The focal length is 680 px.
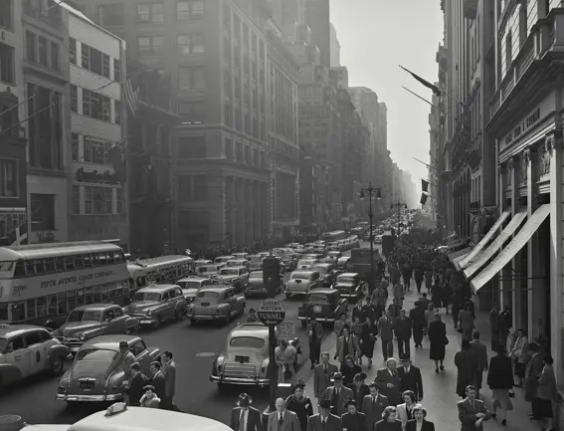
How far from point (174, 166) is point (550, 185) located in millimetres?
67220

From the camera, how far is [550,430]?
13.6m

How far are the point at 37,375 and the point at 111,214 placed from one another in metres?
40.9

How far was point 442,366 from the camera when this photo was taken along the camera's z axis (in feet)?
64.1

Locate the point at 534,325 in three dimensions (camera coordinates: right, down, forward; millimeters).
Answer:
(6568, 2871, 17454)

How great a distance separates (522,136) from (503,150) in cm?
540

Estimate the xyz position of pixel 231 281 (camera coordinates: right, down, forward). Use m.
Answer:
(-2.91, 3.77, 38.86)

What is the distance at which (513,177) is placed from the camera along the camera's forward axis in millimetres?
21285

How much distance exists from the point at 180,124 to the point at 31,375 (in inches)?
2472

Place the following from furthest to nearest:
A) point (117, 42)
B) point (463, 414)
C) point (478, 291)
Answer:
1. point (117, 42)
2. point (478, 291)
3. point (463, 414)

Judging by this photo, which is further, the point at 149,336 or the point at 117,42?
the point at 117,42

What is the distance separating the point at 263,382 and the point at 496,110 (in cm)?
1318

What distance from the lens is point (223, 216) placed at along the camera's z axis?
7974 cm

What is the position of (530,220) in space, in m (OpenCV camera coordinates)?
(6.09, 0.12, 16.50)

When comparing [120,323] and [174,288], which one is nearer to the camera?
[120,323]

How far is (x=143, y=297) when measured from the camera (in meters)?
29.6

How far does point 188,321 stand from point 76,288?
5276 mm

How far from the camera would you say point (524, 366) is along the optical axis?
1710cm

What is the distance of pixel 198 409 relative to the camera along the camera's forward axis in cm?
1604

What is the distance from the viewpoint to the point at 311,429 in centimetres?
1084

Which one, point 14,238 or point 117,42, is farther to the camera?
point 117,42

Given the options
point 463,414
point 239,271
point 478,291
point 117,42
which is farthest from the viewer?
point 117,42

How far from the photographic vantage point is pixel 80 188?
179 feet
